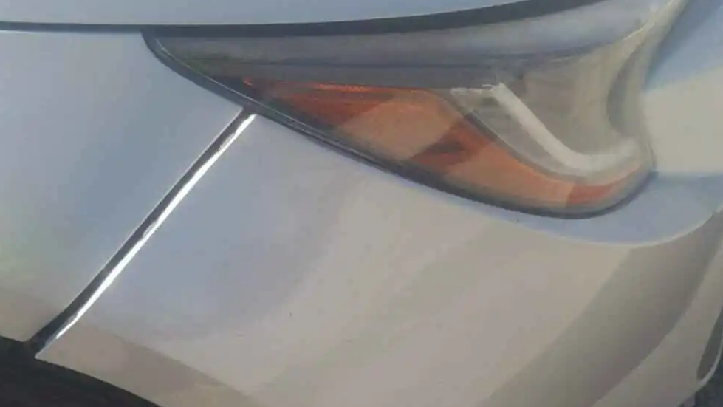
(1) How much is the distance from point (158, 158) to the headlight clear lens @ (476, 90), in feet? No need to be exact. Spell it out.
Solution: One foot
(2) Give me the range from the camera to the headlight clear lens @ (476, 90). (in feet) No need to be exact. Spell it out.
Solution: Five feet
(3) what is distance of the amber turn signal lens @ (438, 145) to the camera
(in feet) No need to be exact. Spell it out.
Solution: Five feet
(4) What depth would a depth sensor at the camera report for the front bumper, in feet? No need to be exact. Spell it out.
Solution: Five feet
